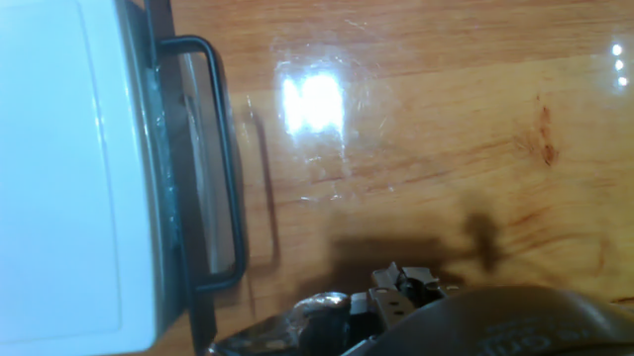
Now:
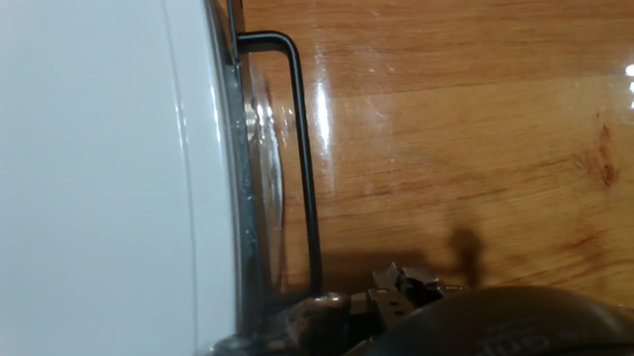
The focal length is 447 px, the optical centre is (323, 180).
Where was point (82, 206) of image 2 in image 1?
[18, 198]
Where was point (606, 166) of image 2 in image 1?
[547, 146]
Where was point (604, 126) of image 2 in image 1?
[544, 108]
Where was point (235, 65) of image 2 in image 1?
[154, 68]
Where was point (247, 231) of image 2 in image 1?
[171, 219]
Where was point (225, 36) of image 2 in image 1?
[146, 40]
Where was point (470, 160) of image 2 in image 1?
[416, 145]
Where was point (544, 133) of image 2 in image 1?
[486, 116]
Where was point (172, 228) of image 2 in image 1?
[96, 216]
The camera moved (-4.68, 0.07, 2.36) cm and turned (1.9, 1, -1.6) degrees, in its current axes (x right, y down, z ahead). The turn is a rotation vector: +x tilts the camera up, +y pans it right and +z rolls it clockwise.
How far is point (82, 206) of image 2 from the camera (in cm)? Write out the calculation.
In image 1: (18, 198)
Lens distortion: small
Corrected for the turn = (18, 198) rotated by (-1.9, -1, 1.6) degrees = (5, 204)
Shift in x = 5 - 82 = -77 px
Pixels from centre = 5 - 323 = -318 px
Depth = (focal length * move right - pixels from centre * move ahead) / shift = (447 * (-4.68) - (-318) * 2.36) / (-77) = (-2091.96 - (-750.48)) / (-77) = -1341.48 / (-77) = 17.4 cm
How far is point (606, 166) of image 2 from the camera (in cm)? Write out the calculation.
In image 1: (547, 146)
Lens distortion: small
Corrected for the turn = (547, 146) rotated by (-1.9, -1, 1.6) degrees = (538, 167)
Shift in x = 538 - 606 = -68 px
Pixels from centre = 538 - 323 = 215 px
Depth = (focal length * move right - pixels from centre * move ahead) / shift = (447 * (-4.68) - 215 * 2.36) / (-68) = (-2091.96 - 507.4) / (-68) = -2599.36 / (-68) = 38.2 cm
